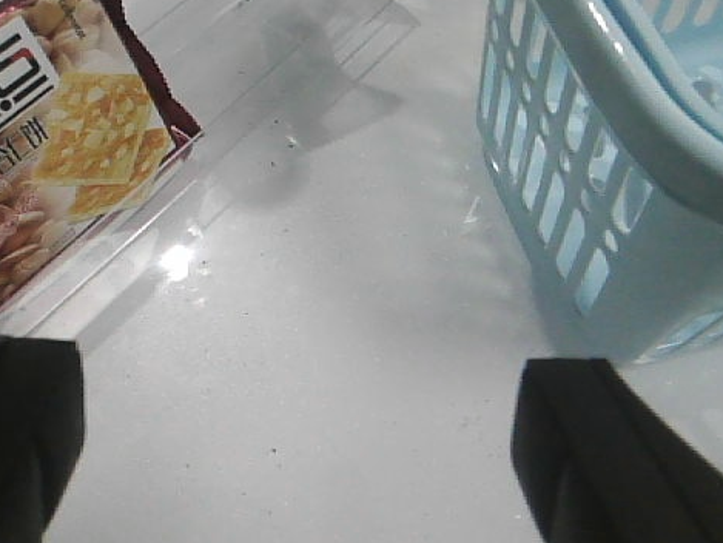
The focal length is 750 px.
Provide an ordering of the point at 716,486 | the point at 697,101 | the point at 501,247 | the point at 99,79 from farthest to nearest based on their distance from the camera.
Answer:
1. the point at 501,247
2. the point at 99,79
3. the point at 697,101
4. the point at 716,486

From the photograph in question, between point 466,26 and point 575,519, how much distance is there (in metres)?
0.421

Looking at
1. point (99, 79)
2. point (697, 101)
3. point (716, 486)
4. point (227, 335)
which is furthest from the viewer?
point (227, 335)

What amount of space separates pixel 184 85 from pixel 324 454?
231 millimetres

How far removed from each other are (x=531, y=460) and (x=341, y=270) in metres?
0.281

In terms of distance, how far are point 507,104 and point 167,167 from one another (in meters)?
0.176

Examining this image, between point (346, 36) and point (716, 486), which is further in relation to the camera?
point (346, 36)

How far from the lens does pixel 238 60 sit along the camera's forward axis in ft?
1.470

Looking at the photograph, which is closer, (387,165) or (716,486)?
(716,486)

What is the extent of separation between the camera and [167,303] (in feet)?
1.216

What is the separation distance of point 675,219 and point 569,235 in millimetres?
88

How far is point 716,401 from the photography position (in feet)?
1.175

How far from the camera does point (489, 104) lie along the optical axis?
1.265ft

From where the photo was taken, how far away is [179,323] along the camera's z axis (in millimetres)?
366

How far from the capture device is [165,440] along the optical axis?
1.113 ft

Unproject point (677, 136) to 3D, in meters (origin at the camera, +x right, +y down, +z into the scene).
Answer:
(0.081, -0.035, 0.200)

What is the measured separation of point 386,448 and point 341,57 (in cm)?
23.6

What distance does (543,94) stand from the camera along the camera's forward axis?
0.306 m

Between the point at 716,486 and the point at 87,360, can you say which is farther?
the point at 87,360

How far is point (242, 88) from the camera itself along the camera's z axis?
1.436 feet

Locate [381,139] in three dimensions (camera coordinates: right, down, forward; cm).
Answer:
(1.1, -7.4, 42.4)

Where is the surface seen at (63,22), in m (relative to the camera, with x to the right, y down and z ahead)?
(-0.126, -0.106, 0.310)

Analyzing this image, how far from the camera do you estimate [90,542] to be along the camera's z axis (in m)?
0.318
